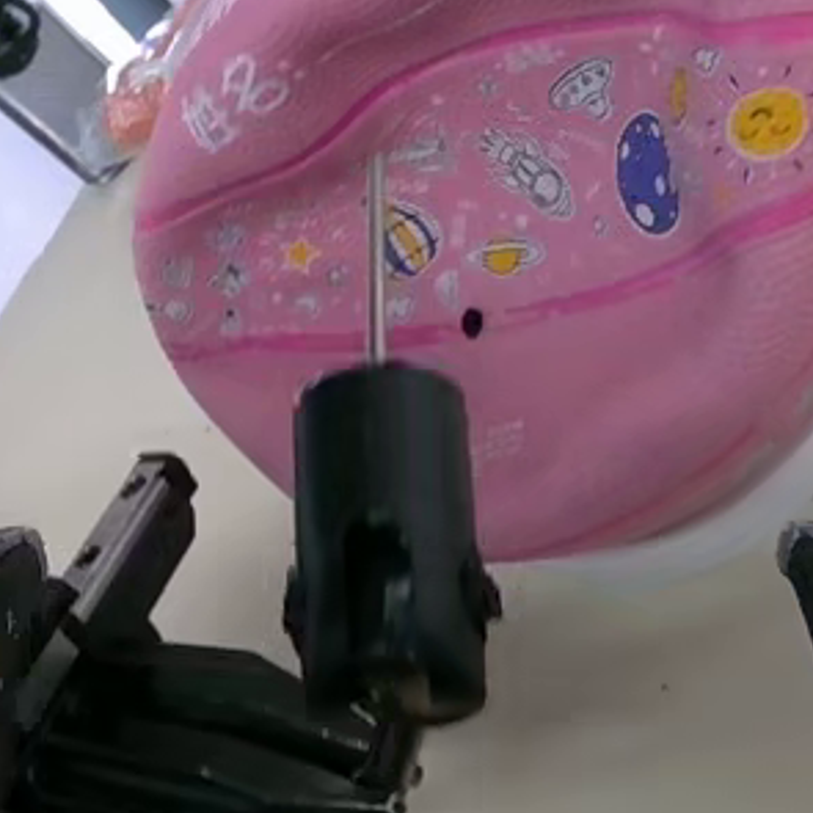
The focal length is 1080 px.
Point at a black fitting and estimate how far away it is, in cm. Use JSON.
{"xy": [387, 544], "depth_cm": 10.6}
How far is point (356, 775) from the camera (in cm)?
17.7
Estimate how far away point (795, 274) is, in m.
0.19
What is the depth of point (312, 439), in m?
0.12
